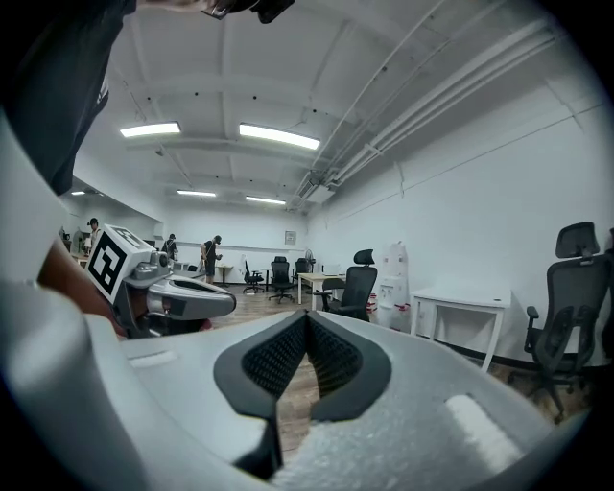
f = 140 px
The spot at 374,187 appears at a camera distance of 2.40 m.
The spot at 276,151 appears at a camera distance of 2.71 m.
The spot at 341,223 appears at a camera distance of 3.44 m.
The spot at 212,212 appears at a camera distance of 4.58 m.
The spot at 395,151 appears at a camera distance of 1.92 m.
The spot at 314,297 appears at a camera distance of 2.47 m.
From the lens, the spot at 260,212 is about 5.18 m away.
